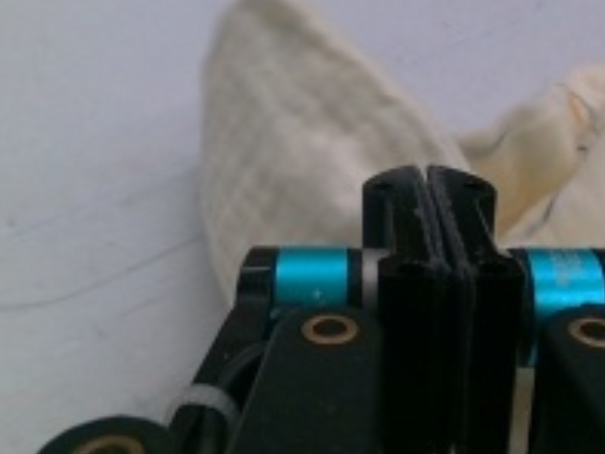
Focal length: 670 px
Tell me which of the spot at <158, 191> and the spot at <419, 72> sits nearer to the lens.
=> The spot at <158, 191>, it seems.
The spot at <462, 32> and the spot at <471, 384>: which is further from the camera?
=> the spot at <462, 32>
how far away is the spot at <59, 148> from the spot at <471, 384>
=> I get 151 mm.
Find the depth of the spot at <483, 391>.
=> Roughly 79 mm.
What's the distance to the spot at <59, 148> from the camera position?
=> Maybe 194 mm.
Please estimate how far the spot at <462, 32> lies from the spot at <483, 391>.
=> Best guess: 221 mm.
